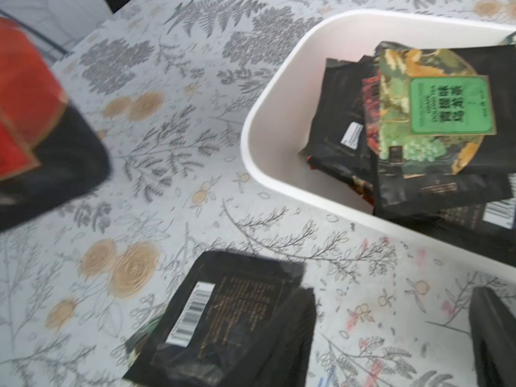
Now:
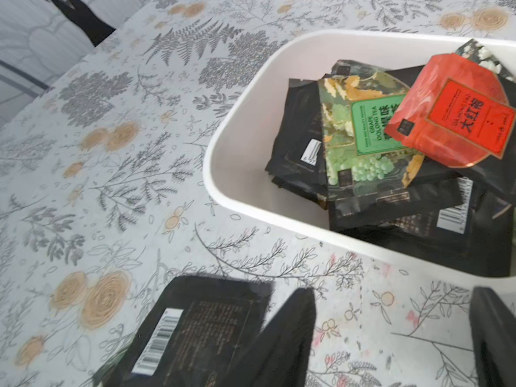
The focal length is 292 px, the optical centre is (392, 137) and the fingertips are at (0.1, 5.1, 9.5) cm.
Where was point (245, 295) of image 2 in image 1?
[277, 274]
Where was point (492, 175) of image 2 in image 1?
out of view
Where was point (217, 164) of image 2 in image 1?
[254, 139]
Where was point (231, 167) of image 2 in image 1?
[266, 144]
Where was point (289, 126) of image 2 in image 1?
[327, 107]
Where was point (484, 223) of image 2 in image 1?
out of view
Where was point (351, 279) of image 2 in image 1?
[384, 265]
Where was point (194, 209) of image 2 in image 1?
[221, 185]
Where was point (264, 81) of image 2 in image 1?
[300, 58]
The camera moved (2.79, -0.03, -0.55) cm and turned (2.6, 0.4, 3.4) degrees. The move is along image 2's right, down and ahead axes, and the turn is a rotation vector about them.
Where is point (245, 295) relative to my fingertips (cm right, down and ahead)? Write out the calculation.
In image 1: (277, 274)
Lens distortion: small
Corrected for the turn = (277, 274) rotated by (-2.6, -0.4, -3.4) degrees = (281, 298)
Shift in x = 281 - 245 = 36 px
Pixels from centre = 281 - 392 = -111 px
Depth = (focal length × move right - pixels from centre × move ahead) / shift = (292 × 2.79 - (-111) × (-0.55)) / 36 = (814.68 - 61.05) / 36 = 753.63 / 36 = 20.9 cm
Right of the camera ≈ -10.5 cm
Down from the camera ≈ 10.6 cm
From the fingertips = (right, down, depth) - fingertips = (-10.5, 10.6, 20.9) - (0.1, 5.1, 9.5) = (-10.6, 5.5, 11.4) cm
Between the fingers? no
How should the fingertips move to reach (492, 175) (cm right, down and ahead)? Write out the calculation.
In image 1: out of view, so can't triangulate
Estimated depth ≈ 17.0 cm
Right of the camera = (x - centre x) × depth / focal length = (492 - 392) × 17.0 / 292 = 5.8 cm
Down from the camera = (y - centre y) × depth / focal length = (175 - 137) × 17.0 / 292 = 2.2 cm
From the fingertips = (right, down, depth) - fingertips = (5.8, 2.2, 17.0) - (0.1, 5.1, 9.5) = (5.7, -2.9, 7.5) cm
Between the fingers? no
